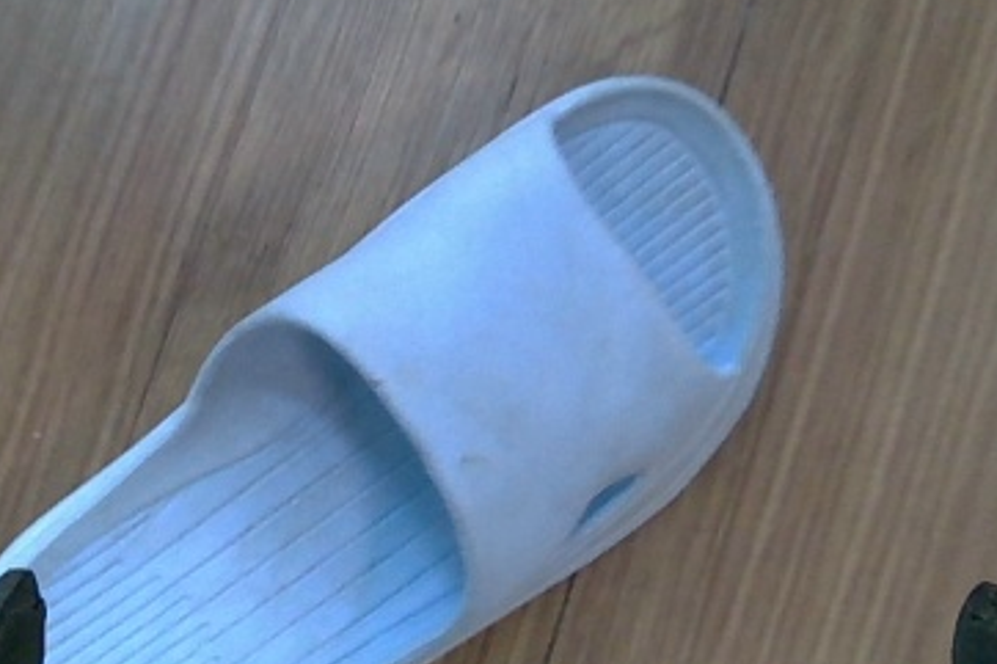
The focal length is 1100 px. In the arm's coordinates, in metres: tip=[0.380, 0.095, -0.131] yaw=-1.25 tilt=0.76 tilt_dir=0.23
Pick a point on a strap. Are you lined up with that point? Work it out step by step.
Strap: at (466, 356)
Where the gripper would land if it went straight down: (375, 621)
Offset right in the image ≈ 0.014 m
Offset up in the image ≈ 0.055 m
Image right, in the arm's axes = (cos(yaw), sin(yaw)) = (cos(-1.25), sin(-1.25)) = (0.315, -0.949)
Image up, in the arm's axes = (-sin(yaw), cos(yaw)) = (0.949, 0.315)
Move = offset right · image right + offset up · image up = 0.014 · (0.315, -0.949) + 0.055 · (0.949, 0.315) = (0.057, 0.004) m
Goal = tip + move = (0.380, 0.095) + (0.057, 0.004) = (0.437, 0.099) m
Length of the move = √(0.057² + 0.004²) = 0.057 m
Lined up (within 0.02 m)? 0.057 ≥ 0.02, so no
